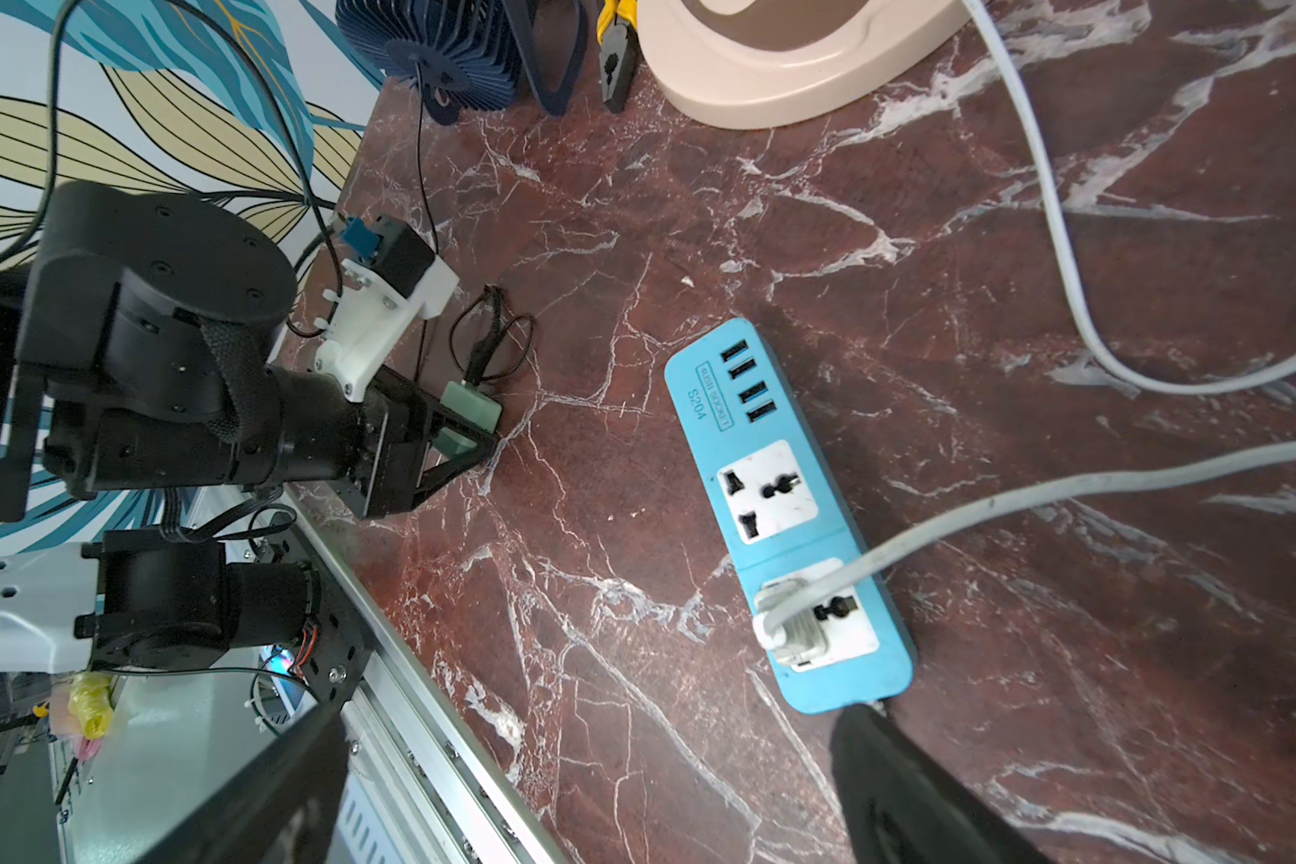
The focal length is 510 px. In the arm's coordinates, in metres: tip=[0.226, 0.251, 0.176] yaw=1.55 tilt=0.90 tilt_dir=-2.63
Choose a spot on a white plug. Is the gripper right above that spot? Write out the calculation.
White plug: pixel (790, 629)
Going straight down, the gripper lands at: (770, 659)
Error right in the picture ~ 0.009 m
Error up in the picture ~ 0.011 m
Picture right, in the arm's axes = (cos(yaw), sin(yaw)) = (cos(1.55), sin(1.55)) = (0.021, 1.000)
Picture up, in the arm's axes = (-sin(yaw), cos(yaw)) = (-1.000, 0.021)
Move = error right * picture right + error up * picture up = 0.009 * (0.021, 1.000) + 0.011 * (-1.000, 0.021) = (-0.011, 0.009) m
Goal = tip + move = (0.226, 0.251) + (-0.011, 0.009) = (0.215, 0.260) m
Distance to move = sqrt((-0.011)**2 + 0.009**2) = 0.014 m
Lined up (within 0.02 m)? 0.014 < 0.02, so yes
